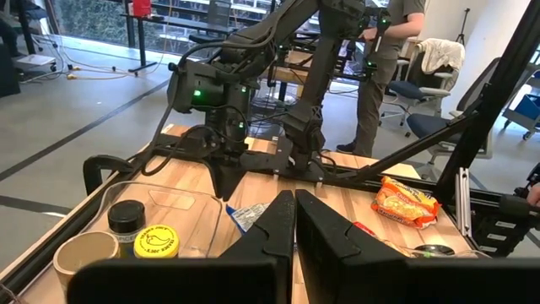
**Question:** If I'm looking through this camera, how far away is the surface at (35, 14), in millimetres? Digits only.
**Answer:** 3653

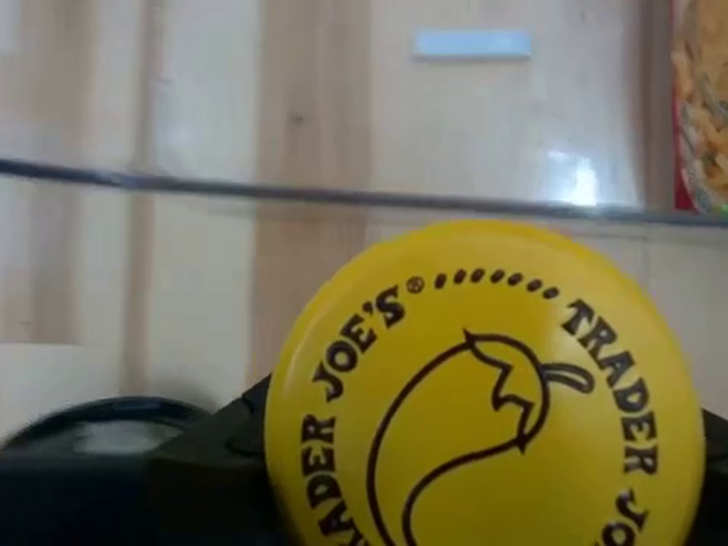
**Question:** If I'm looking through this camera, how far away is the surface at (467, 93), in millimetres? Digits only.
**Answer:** 165

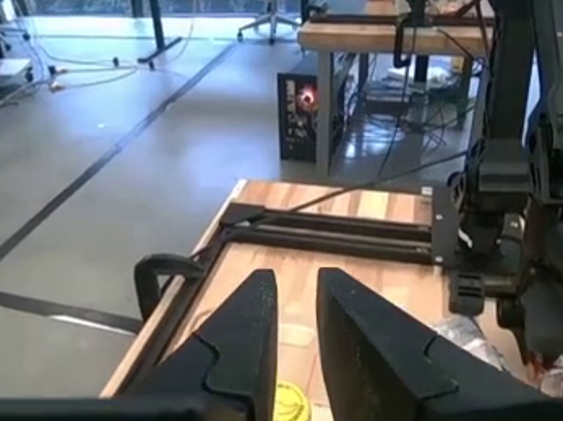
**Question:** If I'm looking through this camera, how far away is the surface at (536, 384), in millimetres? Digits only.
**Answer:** 571

